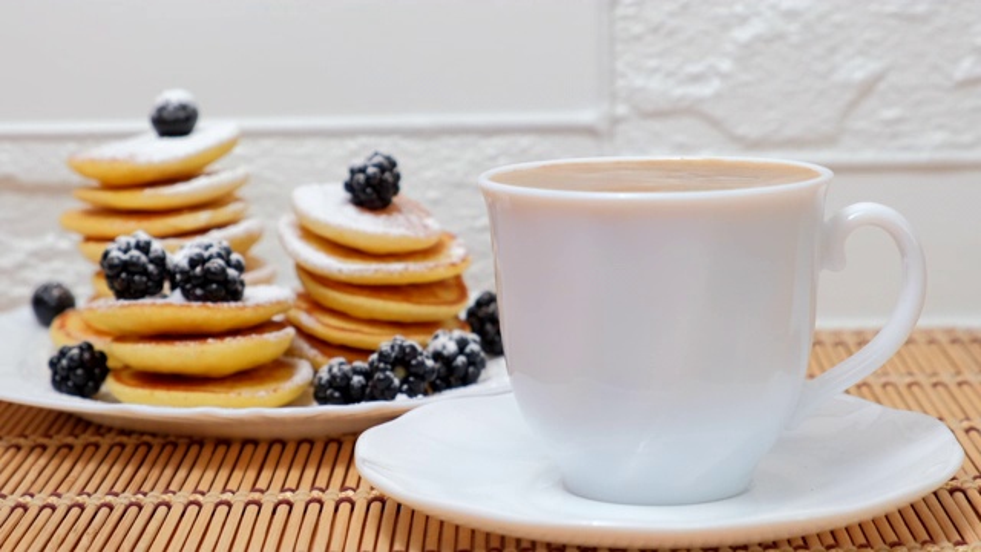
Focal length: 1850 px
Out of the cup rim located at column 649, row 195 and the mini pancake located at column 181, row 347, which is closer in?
The cup rim sits closer.

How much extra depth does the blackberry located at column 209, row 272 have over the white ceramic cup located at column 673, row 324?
Just about 0.110 meters.

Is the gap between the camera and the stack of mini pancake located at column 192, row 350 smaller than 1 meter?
yes

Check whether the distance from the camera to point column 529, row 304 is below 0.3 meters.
no

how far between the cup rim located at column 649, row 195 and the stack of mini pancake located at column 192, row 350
Best guess: 0.178 meters.

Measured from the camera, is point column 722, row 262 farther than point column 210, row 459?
no

